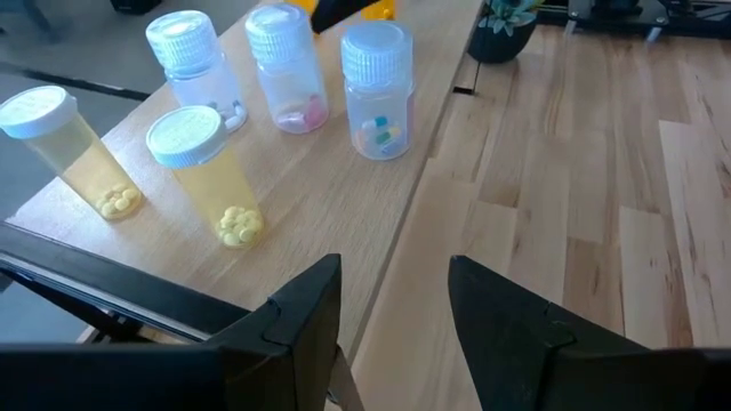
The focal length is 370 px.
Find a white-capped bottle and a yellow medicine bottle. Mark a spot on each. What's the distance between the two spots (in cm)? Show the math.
White-capped bottle: at (278, 23), depth ~ 17.0 cm
Yellow medicine bottle: at (189, 147), depth ~ 12.2 cm
Gap in the image plane ~ 6.8 cm
Depth gap = 17.0 - 12.2 = 4.8 cm
Straight-line distance = sqrt(gap in the image plane**2 + depth gap**2) = sqrt(6.8**2 + 4.8**2) = 8.3 cm
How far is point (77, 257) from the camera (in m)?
0.128
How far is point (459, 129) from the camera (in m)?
0.429
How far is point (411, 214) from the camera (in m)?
0.358
